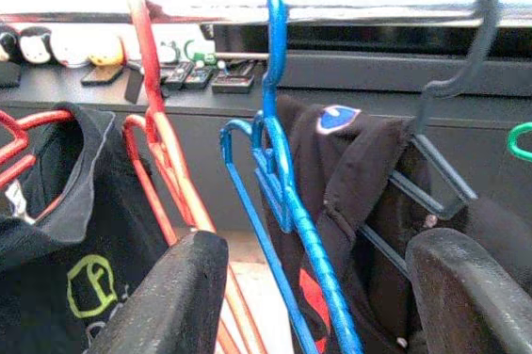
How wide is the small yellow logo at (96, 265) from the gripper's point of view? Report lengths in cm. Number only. 4.2
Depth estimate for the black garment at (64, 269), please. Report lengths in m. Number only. 0.313
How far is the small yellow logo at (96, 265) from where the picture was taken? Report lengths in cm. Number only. 34.0
